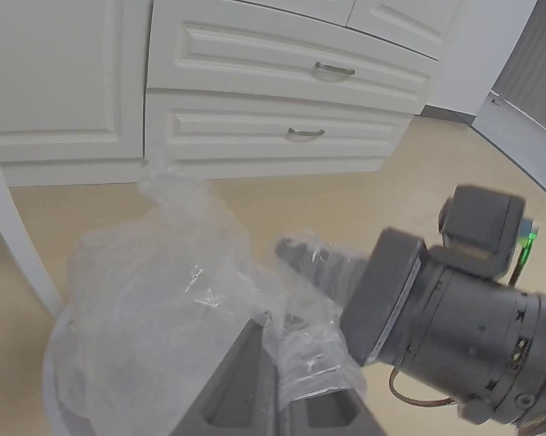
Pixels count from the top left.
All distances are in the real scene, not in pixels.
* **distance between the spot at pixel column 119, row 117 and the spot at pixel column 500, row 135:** 116.3 in
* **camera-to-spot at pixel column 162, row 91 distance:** 19.2 in
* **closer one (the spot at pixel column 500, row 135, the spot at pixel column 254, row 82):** The spot at pixel column 254, row 82
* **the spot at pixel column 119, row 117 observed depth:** 19.6 in
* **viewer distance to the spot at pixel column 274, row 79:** 21.4 in
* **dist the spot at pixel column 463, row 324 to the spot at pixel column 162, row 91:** 22.1 in
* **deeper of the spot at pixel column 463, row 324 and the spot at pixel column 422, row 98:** The spot at pixel column 422, row 98
